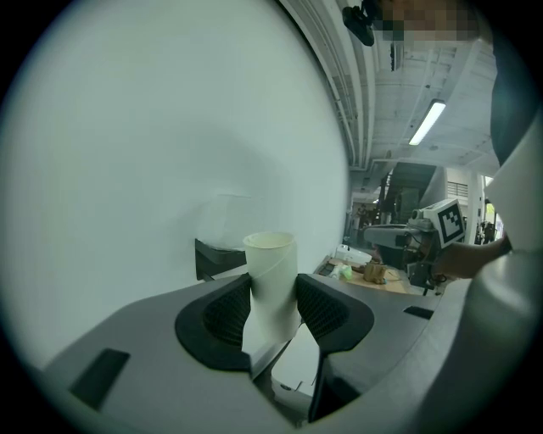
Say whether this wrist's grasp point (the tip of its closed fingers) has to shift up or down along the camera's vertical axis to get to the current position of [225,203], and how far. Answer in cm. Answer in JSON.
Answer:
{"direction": "up", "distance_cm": 7.8}

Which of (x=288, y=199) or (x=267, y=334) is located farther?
(x=288, y=199)

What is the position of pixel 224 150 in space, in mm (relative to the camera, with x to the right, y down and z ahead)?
(-109, -152, 267)

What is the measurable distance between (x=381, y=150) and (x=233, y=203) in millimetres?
3745

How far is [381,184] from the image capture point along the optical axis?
4066mm

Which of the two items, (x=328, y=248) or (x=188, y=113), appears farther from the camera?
(x=328, y=248)

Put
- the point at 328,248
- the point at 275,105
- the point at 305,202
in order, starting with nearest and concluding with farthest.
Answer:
the point at 275,105
the point at 305,202
the point at 328,248

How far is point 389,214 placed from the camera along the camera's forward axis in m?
3.378

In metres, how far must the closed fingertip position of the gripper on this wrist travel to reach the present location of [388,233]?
0.192

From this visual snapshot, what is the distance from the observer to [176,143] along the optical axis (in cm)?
18.1

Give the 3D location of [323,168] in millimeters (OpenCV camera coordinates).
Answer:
(429, -400, 983)

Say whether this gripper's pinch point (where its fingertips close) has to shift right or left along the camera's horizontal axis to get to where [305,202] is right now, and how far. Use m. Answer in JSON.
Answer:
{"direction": "right", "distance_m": 0.188}

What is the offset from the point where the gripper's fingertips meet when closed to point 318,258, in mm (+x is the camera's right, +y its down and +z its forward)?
(448, 364, 1067)

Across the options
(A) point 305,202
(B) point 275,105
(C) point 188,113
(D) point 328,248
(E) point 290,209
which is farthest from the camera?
(D) point 328,248

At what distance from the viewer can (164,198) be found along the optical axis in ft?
0.600

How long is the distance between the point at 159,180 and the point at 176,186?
1.26 inches

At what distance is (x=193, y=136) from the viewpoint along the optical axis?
0.665 feet

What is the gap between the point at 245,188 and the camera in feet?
1.113

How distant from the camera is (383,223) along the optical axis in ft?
11.775

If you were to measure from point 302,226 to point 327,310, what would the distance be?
0.673 metres

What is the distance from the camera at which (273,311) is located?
0.095m

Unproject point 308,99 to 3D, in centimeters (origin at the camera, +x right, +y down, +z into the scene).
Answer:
(23.5, -75.4, 63.9)

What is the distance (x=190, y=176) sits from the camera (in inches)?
8.52

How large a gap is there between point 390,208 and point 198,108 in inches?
202.62

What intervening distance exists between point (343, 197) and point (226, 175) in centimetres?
264.3

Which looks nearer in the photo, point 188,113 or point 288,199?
point 188,113

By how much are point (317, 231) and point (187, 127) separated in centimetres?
102.8
